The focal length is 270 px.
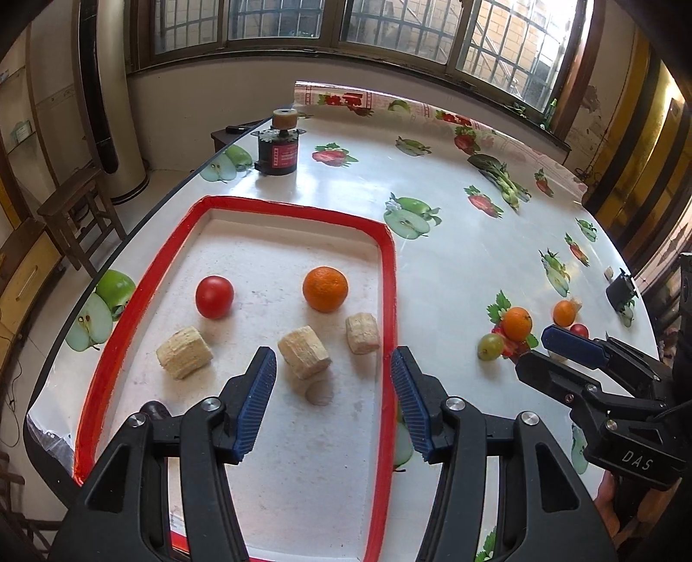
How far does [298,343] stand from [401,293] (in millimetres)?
121

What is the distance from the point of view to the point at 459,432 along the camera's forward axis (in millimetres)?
61

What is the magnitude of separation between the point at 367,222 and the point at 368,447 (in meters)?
0.207

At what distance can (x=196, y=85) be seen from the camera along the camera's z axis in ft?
3.649

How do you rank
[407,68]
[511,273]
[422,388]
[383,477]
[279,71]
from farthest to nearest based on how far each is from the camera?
1. [279,71]
2. [407,68]
3. [511,273]
4. [383,477]
5. [422,388]

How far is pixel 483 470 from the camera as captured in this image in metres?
0.046

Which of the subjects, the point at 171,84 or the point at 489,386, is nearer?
the point at 489,386

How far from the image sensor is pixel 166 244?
20.7cm

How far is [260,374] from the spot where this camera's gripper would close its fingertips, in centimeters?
4.4

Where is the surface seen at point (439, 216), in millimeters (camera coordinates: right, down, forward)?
(149, -93, 343)

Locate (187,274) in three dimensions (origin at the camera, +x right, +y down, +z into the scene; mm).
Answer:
(-138, -9, 226)

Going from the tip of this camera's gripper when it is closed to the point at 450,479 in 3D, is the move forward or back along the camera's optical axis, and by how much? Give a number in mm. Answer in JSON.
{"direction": "back", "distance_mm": 84}

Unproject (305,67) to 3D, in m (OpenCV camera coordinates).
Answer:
(-0.139, -1.094, 1.017)

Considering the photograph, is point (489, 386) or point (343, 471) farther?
point (489, 386)

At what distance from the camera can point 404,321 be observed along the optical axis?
0.767ft

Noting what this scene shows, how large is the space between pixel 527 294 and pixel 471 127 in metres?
0.404

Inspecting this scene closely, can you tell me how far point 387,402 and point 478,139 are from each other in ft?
2.132

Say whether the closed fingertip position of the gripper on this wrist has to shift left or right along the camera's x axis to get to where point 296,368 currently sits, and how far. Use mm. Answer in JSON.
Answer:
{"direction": "left", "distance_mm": 25}

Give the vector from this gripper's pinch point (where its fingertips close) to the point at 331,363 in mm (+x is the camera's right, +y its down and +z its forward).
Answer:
(0, 26, 68)

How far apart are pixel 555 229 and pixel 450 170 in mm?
267

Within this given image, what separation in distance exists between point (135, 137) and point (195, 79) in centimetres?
62.4

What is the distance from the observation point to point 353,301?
0.237 metres

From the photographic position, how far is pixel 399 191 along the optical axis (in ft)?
1.198

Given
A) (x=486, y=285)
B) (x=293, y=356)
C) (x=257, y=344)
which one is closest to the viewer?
(x=293, y=356)

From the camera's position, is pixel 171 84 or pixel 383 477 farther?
pixel 171 84

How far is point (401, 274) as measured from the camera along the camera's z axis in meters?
0.268

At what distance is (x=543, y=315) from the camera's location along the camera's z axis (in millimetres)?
262
